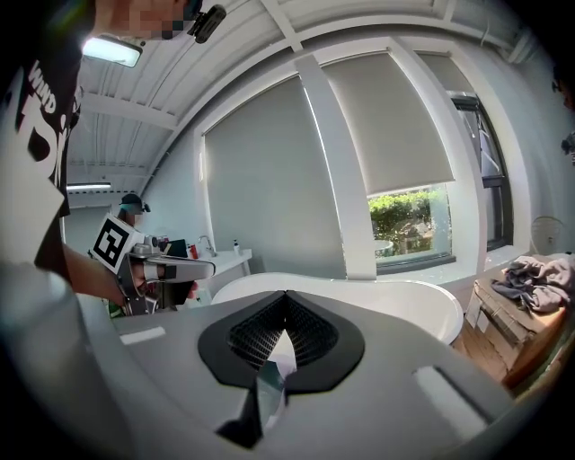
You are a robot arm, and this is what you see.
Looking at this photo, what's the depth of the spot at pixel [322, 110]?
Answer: 32.6 in.
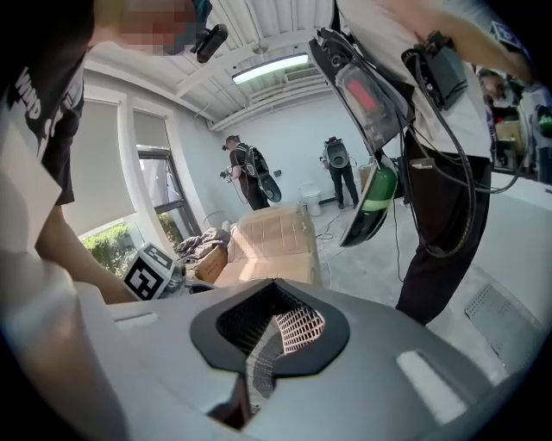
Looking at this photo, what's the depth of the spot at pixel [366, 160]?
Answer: 100.6 in.
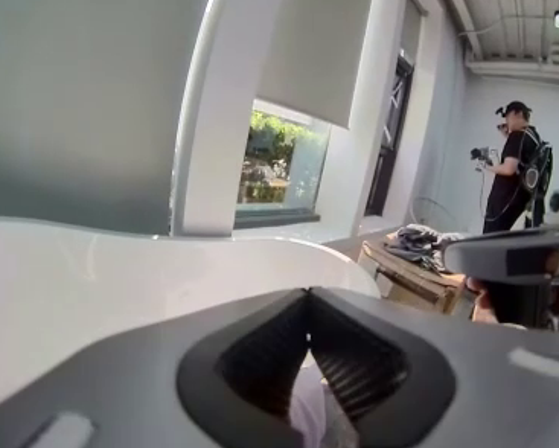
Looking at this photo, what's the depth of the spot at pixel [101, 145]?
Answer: 26.6 in.
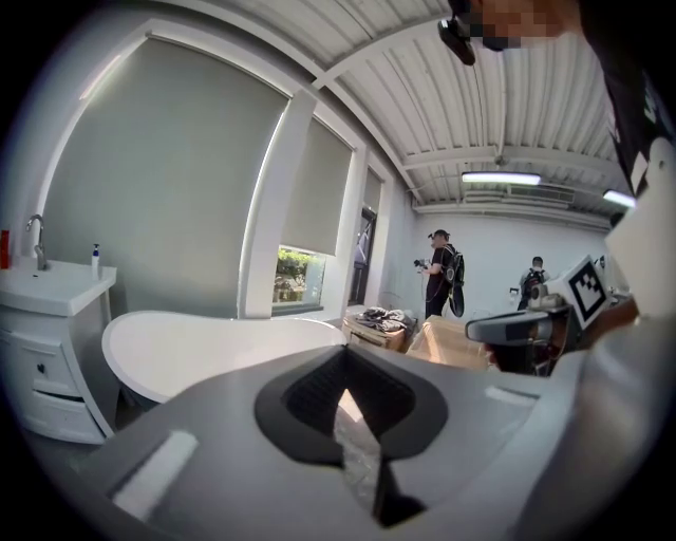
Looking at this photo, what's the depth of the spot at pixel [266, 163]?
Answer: 40.8 in.
